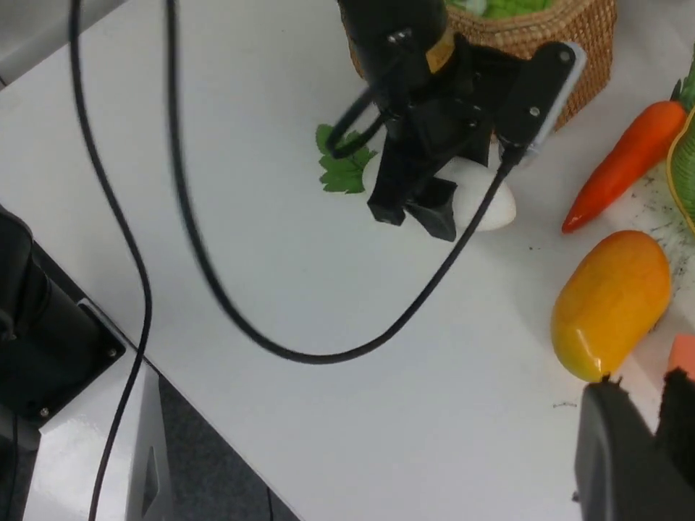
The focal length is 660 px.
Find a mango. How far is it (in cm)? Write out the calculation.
Location: (612, 302)
Endpoints: (559, 361), (659, 245)
Apparent size = √((659 − 559)² + (361 − 245)²) = 153 px
Actual size ≈ 11.1 cm
Distance from the camera = focal length × actual size ÷ apparent size = 660 × 11.1 ÷ 153 = 47.9 cm
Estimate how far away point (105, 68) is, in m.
0.850
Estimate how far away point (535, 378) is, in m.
0.488
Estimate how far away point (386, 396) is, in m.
0.506
